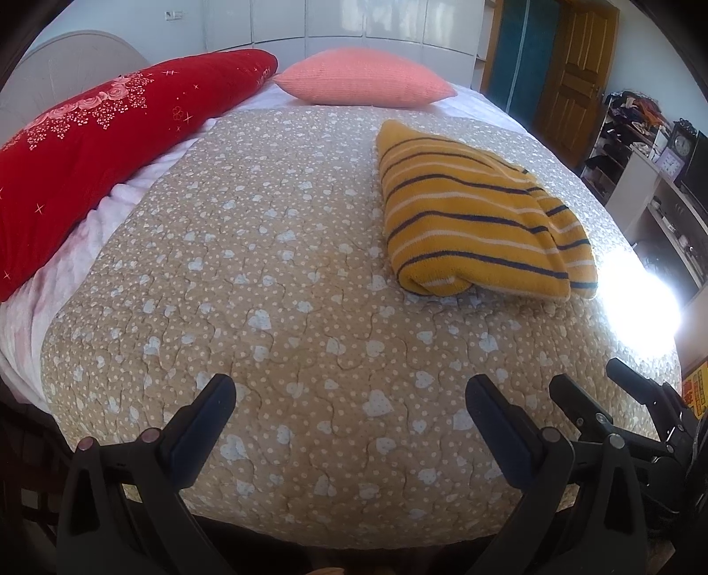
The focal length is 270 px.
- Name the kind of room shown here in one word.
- Bedroom
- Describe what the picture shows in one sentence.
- A folded striped garment lies on a bed with a patterned cover and pillows, with dark gripper parts in the foreground and an open wooden door in the background.
- How far does the camera sit from the quilt at <275, 266>? A rough figure will do.
- Around 0.23 m
- Camera distance of pixel <313, 130>? A rough figure will do.
- Around 0.44 m
- Now find how far the quilt at <275, 266> is from pixel <361, 352>. A rough figure will do.
- Around 0.11 m
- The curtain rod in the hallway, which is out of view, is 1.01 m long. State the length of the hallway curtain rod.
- 1.01 m
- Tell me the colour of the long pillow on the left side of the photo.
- The long pillow on the left is red.
